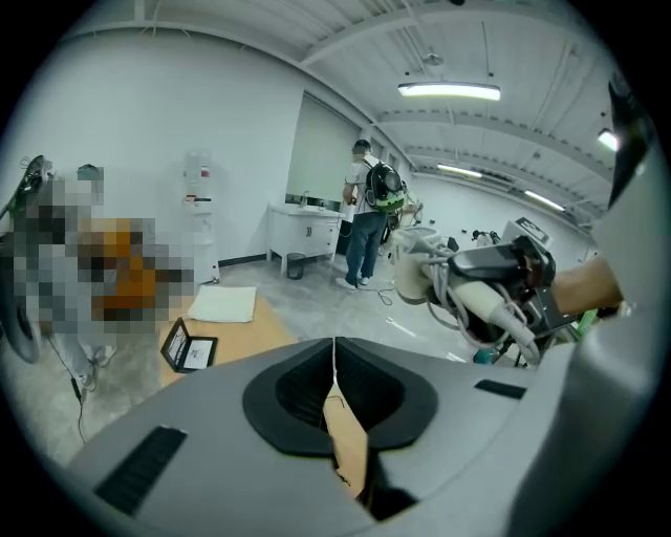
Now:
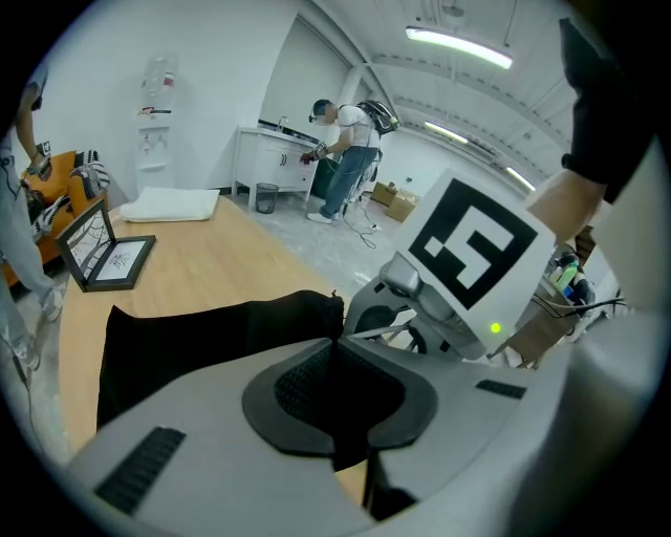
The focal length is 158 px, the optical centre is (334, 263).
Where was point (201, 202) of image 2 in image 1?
[244, 304]
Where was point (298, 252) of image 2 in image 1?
[321, 319]
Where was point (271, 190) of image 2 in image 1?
[299, 258]
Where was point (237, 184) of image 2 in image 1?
[271, 251]
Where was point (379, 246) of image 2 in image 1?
[394, 302]
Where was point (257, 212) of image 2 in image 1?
[288, 278]
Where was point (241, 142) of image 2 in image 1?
[272, 218]
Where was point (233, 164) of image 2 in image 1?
[267, 235]
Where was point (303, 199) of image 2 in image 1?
[330, 260]
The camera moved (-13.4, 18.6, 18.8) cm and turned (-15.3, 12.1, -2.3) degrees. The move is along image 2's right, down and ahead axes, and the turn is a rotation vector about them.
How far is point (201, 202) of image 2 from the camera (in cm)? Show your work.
In image 1: (244, 304)
Lens distortion: too large to triangulate
Depth by eye ≈ 38.4 cm
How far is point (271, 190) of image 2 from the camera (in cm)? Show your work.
In image 1: (299, 258)
Lens distortion: too large to triangulate
Depth by eye ≈ 136.6 cm
